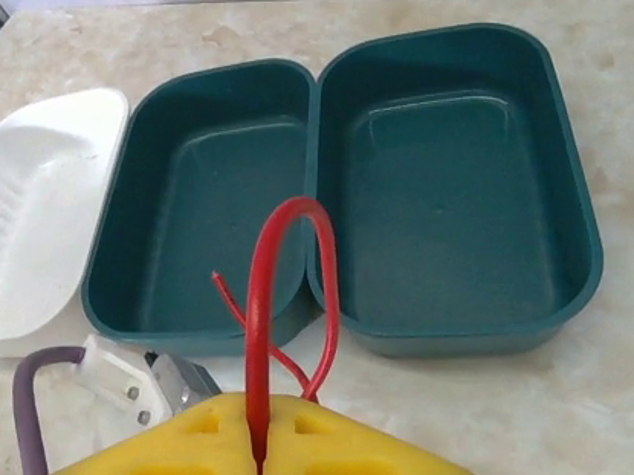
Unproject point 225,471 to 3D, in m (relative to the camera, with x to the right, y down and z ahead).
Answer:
(-0.011, 0.027, 0.069)

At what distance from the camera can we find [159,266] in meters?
0.483

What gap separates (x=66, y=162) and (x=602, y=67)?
1.594 ft

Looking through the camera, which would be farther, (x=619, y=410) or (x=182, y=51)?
(x=182, y=51)

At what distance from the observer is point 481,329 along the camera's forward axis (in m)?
0.333

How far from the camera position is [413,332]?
1.111 ft

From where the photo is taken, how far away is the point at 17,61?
711mm

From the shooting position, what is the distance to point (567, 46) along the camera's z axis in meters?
0.507

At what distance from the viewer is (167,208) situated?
51.3 centimetres

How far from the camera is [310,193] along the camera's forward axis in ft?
1.323

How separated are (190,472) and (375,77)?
0.448 m

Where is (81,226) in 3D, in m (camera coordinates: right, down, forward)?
(-0.214, -0.009, 0.528)

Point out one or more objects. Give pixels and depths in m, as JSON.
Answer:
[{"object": "white ribbed plastic tray", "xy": [20, 217], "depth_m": 0.552}]

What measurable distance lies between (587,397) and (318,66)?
1.173 feet

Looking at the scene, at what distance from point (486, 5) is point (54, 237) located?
450 mm

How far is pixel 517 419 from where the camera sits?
37.0 cm

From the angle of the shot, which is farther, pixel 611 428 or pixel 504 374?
pixel 504 374

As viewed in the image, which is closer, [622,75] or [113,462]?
[113,462]
